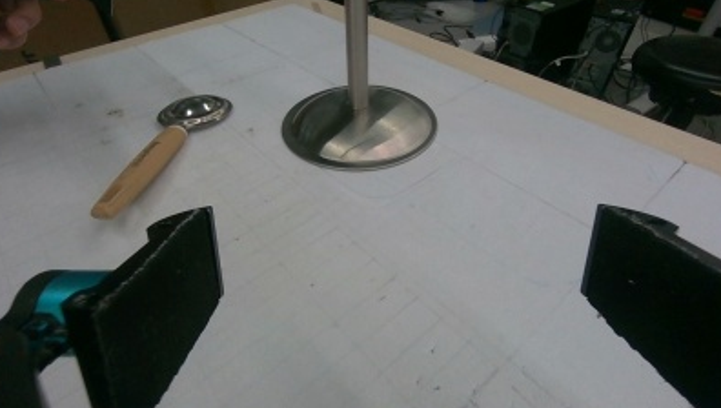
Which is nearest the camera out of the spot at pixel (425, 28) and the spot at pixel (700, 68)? Looks like the spot at pixel (700, 68).
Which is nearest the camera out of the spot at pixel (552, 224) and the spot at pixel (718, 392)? Looks like the spot at pixel (718, 392).
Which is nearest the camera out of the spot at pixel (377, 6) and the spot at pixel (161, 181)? Looks like the spot at pixel (161, 181).
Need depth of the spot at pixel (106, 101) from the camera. 428 mm, roughly.
